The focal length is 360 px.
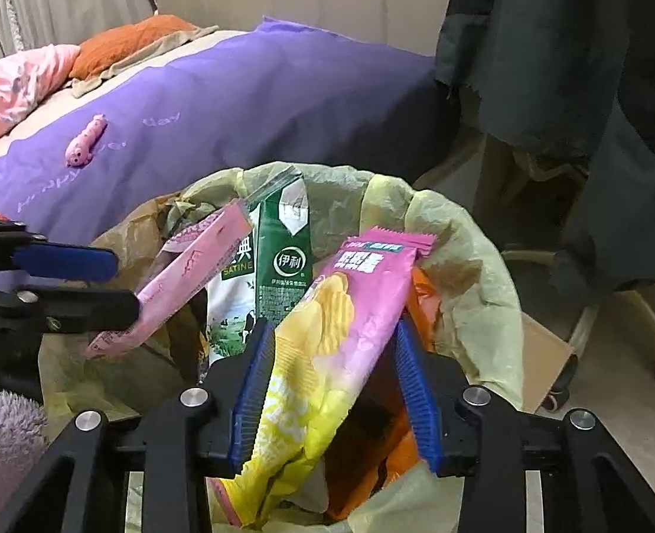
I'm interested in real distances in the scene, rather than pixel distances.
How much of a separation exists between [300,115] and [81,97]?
70.4 cm

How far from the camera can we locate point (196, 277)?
6.50 inches

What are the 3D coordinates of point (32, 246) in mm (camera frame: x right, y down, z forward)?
(-149, -6, 140)

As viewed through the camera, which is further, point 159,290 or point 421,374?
point 159,290

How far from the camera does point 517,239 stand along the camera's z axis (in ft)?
3.005

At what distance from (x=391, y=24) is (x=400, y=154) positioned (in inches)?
12.92

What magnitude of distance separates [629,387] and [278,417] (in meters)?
0.846

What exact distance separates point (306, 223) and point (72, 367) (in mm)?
144

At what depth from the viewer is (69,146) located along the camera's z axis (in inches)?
15.44

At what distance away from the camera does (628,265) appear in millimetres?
284

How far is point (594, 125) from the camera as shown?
319 millimetres

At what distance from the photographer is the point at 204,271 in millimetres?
167

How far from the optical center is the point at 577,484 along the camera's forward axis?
47 millimetres

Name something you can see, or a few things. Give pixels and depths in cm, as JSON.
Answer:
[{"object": "purple cover", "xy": [238, 99], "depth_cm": 44.8}, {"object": "small pink toy", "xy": [87, 139], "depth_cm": 42.5}]

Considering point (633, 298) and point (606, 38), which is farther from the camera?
point (633, 298)

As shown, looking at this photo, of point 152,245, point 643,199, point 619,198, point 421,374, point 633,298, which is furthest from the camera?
point 633,298

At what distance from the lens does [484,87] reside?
1.361 feet

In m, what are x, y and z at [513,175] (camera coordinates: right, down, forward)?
(0.555, -0.261, 0.964)
